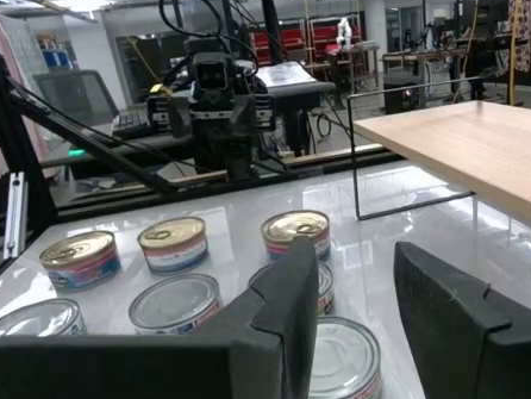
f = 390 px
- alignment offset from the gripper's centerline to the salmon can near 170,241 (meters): left 0.20, down 0.18
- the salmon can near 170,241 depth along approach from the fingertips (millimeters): 337
